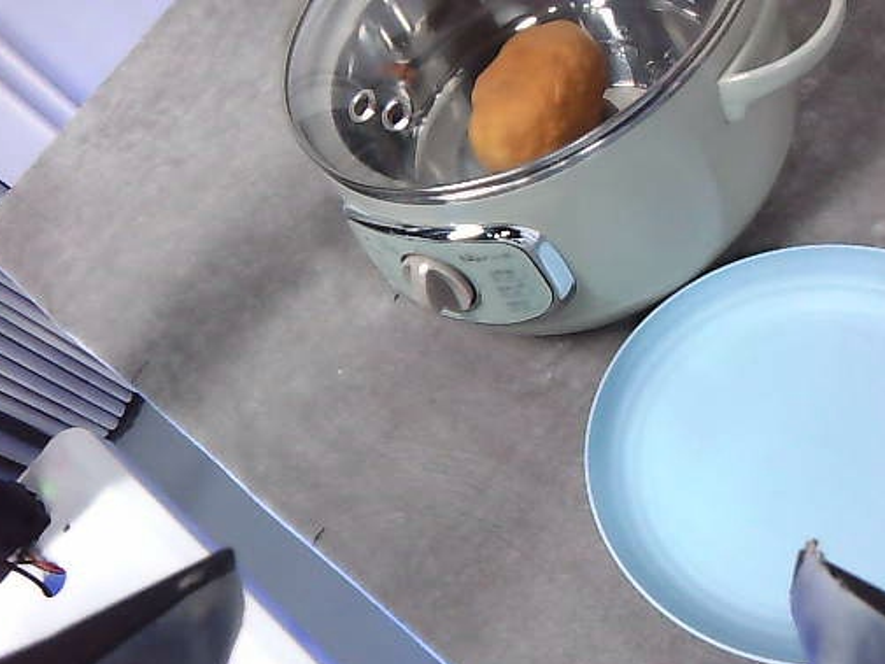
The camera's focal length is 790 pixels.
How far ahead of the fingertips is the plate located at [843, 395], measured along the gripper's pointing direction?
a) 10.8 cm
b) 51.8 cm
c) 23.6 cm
c
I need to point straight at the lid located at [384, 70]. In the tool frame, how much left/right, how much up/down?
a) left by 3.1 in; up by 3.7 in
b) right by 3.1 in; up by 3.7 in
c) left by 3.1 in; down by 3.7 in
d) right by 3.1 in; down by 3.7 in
a
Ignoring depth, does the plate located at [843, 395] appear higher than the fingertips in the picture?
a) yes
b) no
a
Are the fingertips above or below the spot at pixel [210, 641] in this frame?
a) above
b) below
a
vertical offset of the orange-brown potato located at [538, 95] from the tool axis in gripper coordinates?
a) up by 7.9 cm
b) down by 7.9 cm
a
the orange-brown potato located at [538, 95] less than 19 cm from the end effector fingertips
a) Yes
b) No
b
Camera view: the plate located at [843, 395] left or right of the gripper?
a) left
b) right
b
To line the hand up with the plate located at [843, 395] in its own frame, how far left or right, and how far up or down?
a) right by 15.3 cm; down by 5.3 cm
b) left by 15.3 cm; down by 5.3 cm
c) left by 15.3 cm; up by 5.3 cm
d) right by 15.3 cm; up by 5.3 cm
a
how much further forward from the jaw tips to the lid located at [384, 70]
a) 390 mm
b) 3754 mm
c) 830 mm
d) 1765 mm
a
